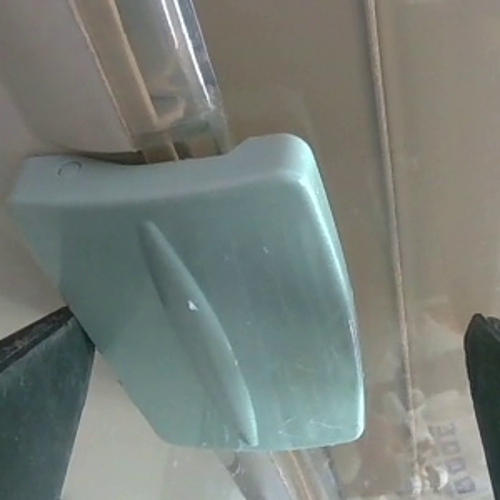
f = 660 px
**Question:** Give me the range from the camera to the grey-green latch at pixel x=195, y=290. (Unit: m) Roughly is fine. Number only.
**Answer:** 0.12

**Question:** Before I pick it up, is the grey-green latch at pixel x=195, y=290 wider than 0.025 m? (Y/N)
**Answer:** Y

